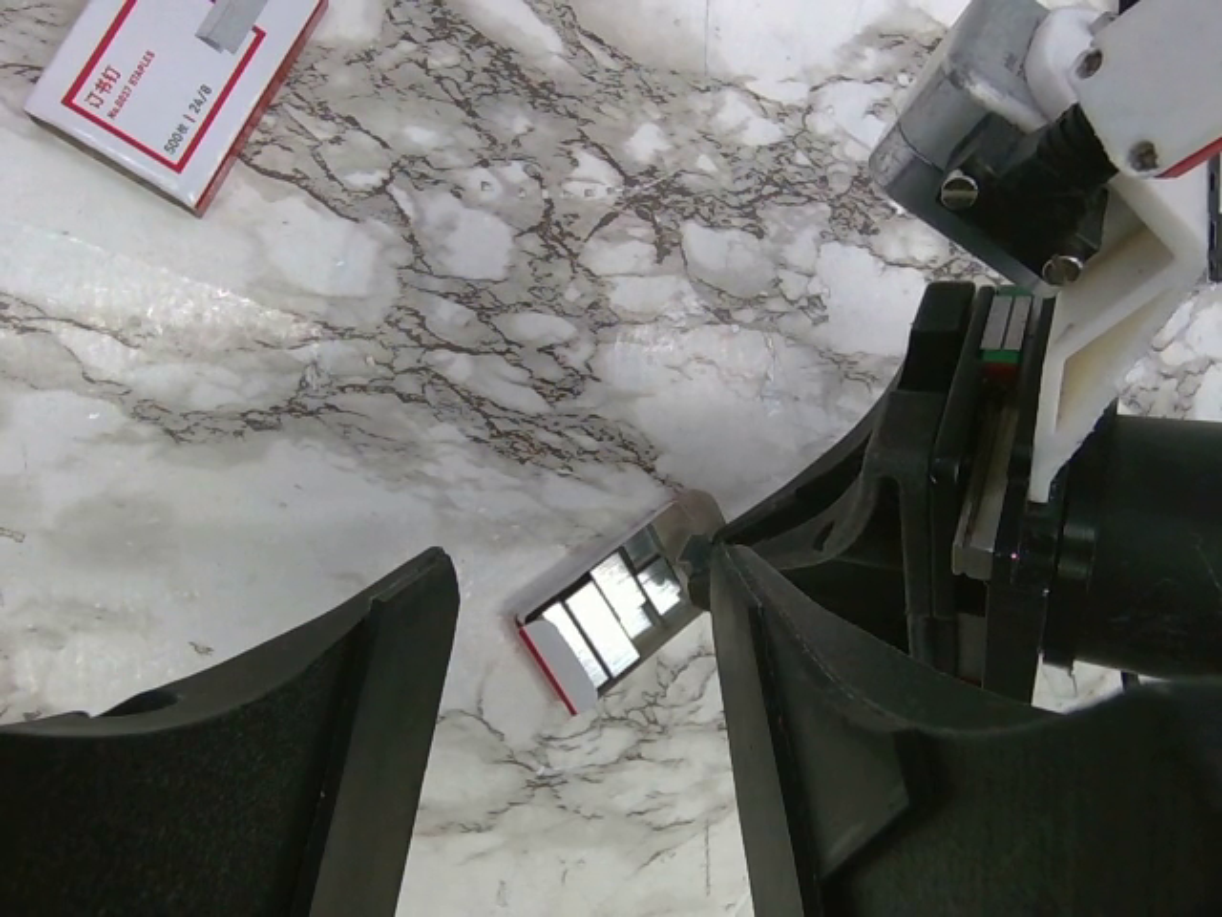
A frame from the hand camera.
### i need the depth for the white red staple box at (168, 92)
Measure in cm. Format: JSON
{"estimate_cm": 18.0}

